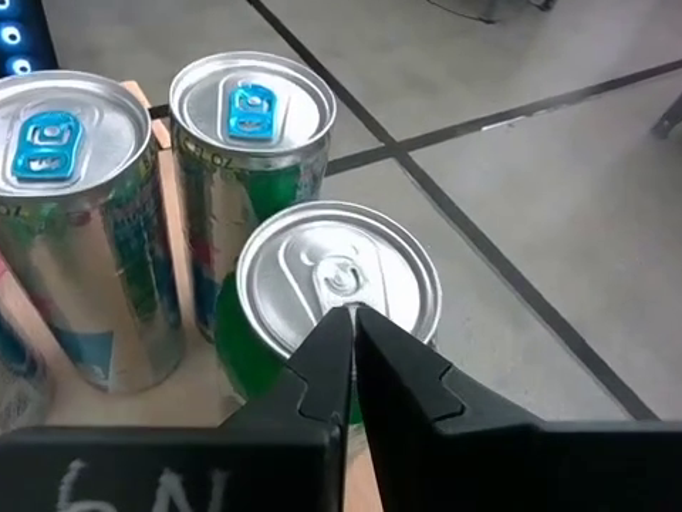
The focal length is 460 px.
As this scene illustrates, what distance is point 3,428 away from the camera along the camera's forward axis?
0.564 ft

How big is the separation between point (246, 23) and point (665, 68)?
7.893ft

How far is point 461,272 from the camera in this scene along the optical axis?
156.0cm

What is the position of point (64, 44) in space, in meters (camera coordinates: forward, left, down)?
(1.908, 1.191, -0.909)

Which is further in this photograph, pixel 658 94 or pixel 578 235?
pixel 658 94

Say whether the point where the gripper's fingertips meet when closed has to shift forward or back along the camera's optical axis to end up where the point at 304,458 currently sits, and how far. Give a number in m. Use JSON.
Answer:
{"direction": "back", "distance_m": 0.074}

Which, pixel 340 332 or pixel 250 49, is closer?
pixel 340 332

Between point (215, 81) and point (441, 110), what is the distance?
2.102 meters

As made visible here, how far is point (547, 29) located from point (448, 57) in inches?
34.26

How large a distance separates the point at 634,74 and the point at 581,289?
1731mm

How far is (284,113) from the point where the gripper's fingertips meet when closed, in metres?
0.074

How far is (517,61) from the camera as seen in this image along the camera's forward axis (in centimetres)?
250.1

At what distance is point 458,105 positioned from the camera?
7.049ft

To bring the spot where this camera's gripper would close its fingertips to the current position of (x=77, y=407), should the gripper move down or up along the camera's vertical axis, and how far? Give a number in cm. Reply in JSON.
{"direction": "down", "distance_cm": 5.0}

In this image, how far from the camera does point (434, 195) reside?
1754mm

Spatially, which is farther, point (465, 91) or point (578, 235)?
point (465, 91)

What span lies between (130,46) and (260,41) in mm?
592

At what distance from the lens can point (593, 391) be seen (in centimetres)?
138.5

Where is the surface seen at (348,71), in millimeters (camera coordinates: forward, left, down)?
(2164, -34, -863)

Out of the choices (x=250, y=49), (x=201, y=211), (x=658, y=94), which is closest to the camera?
(x=201, y=211)

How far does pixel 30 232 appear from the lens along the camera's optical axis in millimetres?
117

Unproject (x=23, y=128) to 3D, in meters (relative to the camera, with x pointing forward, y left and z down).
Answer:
(0.119, 0.086, -0.034)

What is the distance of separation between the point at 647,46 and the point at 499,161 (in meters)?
1.764

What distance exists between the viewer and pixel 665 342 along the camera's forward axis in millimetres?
1542

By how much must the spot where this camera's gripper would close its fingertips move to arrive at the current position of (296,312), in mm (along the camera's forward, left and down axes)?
(4, 16, -4)

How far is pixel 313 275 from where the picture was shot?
120 mm

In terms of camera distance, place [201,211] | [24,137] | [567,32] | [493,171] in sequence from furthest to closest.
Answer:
[567,32] → [493,171] → [201,211] → [24,137]
